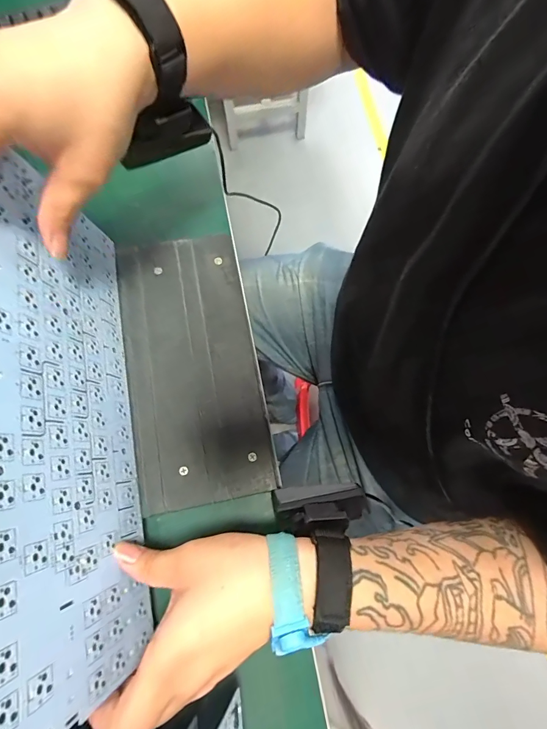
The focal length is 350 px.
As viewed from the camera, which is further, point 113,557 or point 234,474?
point 234,474

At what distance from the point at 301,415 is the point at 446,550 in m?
0.71

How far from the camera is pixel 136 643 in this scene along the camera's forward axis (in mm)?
238

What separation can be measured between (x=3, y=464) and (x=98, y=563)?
91 millimetres

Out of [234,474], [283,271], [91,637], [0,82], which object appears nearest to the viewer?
[0,82]

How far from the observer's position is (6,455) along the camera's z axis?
0.604 feet

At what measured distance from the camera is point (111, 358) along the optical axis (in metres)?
0.30

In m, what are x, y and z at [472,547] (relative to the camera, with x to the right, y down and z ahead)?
(0.143, 0.131, 0.242)

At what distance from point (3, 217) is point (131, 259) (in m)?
0.12

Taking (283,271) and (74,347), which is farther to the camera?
(283,271)

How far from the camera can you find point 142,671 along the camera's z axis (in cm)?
18.9

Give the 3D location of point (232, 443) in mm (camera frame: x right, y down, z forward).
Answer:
(-35, 69, 302)

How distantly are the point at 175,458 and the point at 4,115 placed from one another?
0.24 meters

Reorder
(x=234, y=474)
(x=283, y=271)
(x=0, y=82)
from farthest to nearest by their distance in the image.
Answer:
(x=283, y=271) > (x=234, y=474) > (x=0, y=82)

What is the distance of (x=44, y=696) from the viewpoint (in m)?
0.17

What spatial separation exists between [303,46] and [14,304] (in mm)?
289

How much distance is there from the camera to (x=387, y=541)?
246 mm

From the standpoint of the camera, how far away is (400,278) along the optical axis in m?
0.26

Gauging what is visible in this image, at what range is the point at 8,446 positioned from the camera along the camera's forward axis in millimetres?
186

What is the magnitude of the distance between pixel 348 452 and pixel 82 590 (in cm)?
34.0

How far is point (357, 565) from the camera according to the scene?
222 millimetres

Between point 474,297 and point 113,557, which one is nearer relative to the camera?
point 474,297

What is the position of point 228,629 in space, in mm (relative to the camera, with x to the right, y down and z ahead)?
(-26, 156, 200)
